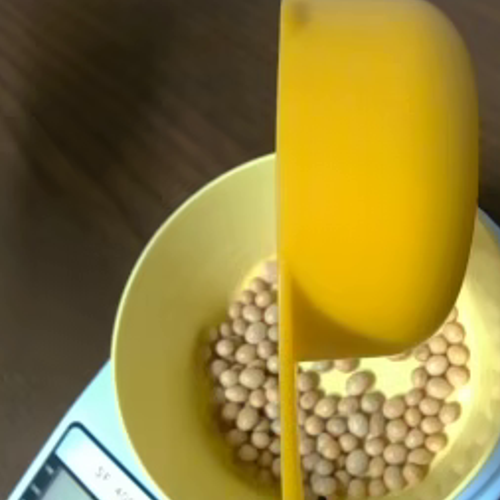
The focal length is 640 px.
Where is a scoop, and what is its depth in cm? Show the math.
Pixel: (378, 95)
Endpoints: (279, 226), (471, 226)
Size in the image = 471 - 279 = 192 px
Real size ≈ 3.1 cm
Depth = focal length · real size / size in the image = 640 · 3.1 / 192 = 10.3 cm
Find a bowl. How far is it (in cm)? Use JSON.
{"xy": [212, 244], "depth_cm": 21.4}
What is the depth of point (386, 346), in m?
0.106
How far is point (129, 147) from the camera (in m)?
0.326
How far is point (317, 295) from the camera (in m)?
0.100
